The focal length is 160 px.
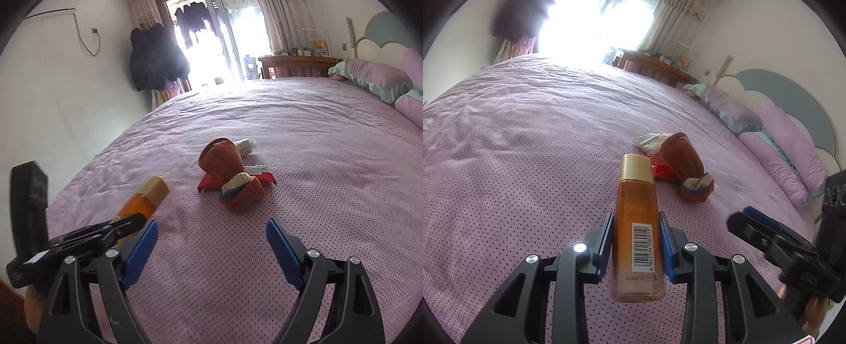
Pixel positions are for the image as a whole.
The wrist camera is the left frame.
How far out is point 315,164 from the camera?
0.227 meters

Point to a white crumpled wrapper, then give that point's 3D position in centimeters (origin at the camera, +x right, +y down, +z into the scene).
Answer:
(245,146), at (5.9, -5.5, 27.2)

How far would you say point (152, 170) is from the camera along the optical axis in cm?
33.2

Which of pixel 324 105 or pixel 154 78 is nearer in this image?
pixel 324 105

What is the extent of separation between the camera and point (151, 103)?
209.3 centimetres

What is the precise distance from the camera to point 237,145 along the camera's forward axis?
0.878 ft

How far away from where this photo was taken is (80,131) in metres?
1.084

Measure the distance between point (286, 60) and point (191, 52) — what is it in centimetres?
158.4

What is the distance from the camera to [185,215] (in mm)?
215

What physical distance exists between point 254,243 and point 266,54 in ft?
8.056

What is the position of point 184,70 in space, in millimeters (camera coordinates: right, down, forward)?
(-374, -1515, 1922)

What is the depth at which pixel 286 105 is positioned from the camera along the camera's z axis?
1.566ft

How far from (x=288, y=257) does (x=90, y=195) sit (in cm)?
43.4

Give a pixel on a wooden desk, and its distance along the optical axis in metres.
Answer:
[294, 63], 1.374 metres

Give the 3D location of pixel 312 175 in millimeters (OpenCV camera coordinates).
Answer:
(153, -3, 211)

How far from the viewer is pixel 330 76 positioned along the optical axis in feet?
2.853

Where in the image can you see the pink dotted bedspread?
[291,127]

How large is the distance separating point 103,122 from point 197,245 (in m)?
1.749

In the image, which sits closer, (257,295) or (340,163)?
(257,295)

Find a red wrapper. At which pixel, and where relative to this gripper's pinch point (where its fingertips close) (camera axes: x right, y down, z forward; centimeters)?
(209, 182), offset (-0.3, -2.9, 10.2)

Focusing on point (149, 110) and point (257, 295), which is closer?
point (257, 295)
